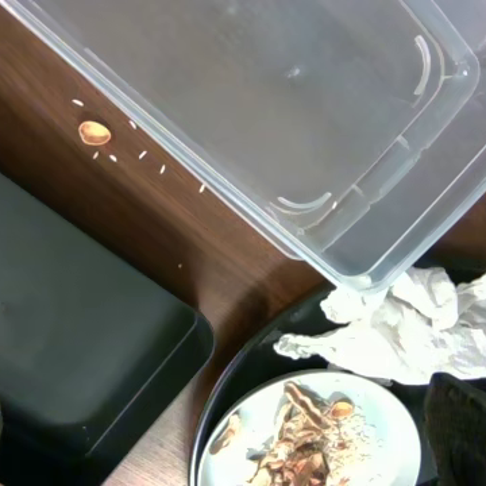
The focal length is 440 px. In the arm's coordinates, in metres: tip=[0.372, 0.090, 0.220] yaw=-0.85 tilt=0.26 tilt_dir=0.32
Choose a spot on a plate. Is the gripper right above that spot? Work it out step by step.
Plate: at (390, 466)
Where the gripper would land: (182, 222)
Offset right in the image ~ 0.174 m
Offset up in the image ~ -0.208 m
Image right, in the arm's axes = (cos(yaw), sin(yaw)) = (cos(-0.85), sin(-0.85)) = (0.660, -0.751)
Image up, in the arm's axes = (-sin(yaw), cos(yaw)) = (0.751, 0.660)
Move = offset right * image right + offset up * image up = 0.174 * (0.660, -0.751) + (-0.208) * (0.751, 0.660) = (-0.041, -0.268) m
Target = tip + move = (0.372, 0.090) + (-0.041, -0.268) = (0.331, -0.178) m
Distance to move = sqrt((-0.041)**2 + (-0.268)**2) = 0.271 m
Lined up (within 0.02 m)? 0.271 >= 0.02, so no
